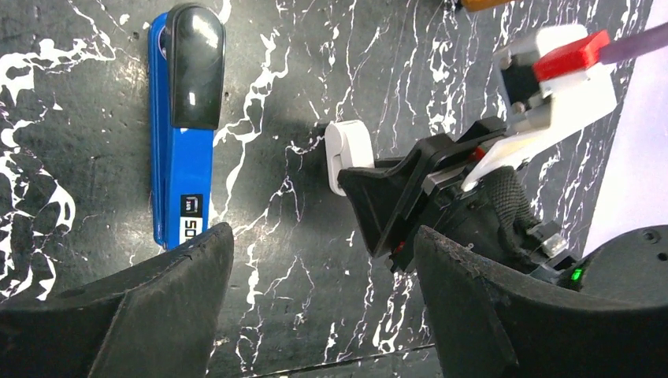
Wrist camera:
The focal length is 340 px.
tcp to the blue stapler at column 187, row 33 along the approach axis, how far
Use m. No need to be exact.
0.09 meters forward.
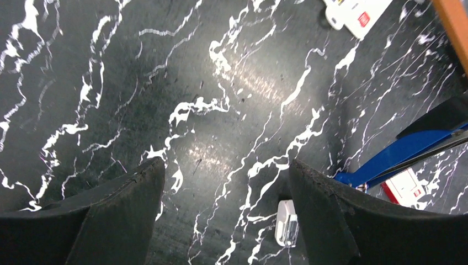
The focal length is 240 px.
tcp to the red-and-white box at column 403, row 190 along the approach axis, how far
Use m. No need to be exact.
0.06 meters forward.
